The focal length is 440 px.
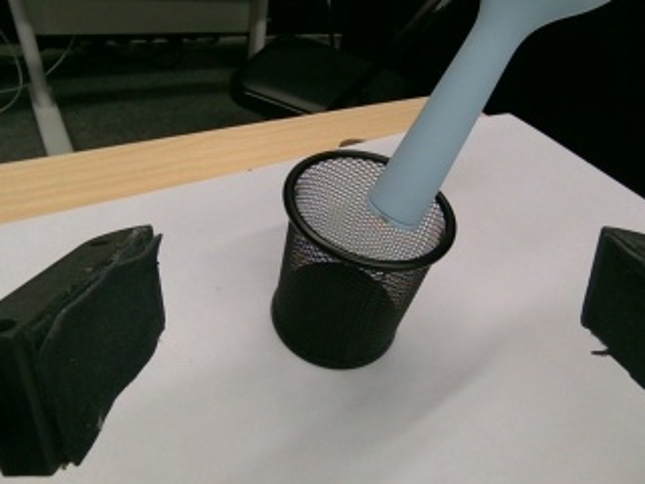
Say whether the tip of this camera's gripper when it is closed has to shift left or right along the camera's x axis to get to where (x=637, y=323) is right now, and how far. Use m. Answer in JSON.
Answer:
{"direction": "right", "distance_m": 0.040}

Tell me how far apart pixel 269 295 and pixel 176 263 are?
0.219 ft

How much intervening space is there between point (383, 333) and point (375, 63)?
0.70m

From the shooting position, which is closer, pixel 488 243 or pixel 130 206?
pixel 130 206

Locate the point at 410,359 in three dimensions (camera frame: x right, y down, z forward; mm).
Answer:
(56, 75, 276)

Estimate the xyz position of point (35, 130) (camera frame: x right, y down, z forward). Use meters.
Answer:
(-0.903, -0.353, 1.415)

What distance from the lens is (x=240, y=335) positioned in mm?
269

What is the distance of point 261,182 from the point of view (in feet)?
1.24

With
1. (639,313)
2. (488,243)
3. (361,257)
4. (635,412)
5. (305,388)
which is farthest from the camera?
(488,243)

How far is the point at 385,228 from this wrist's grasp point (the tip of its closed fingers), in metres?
0.16

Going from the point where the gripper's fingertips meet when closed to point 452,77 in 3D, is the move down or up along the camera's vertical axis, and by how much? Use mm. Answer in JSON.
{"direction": "up", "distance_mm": 74}

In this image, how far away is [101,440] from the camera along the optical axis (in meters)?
0.21

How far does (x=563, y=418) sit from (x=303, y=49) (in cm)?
112.8

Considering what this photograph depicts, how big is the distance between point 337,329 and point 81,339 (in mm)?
177

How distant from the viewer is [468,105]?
18.7 centimetres

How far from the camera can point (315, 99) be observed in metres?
0.98

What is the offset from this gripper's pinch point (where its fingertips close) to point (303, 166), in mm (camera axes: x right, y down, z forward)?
(-26, -42, 124)

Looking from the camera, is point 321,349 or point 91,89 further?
point 91,89

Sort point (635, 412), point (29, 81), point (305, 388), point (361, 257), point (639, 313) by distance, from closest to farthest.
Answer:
point (639, 313) < point (361, 257) < point (305, 388) < point (635, 412) < point (29, 81)

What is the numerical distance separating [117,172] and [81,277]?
35.1 cm

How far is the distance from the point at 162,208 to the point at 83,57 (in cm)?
181.9

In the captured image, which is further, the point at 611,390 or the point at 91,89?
the point at 91,89

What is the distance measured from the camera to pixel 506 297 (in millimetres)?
331

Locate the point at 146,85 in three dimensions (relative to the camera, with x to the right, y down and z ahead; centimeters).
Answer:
(-68.2, -60.5, 172.4)

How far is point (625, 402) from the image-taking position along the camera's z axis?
280mm

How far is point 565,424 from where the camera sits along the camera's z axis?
0.856 ft

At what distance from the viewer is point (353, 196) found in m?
0.27
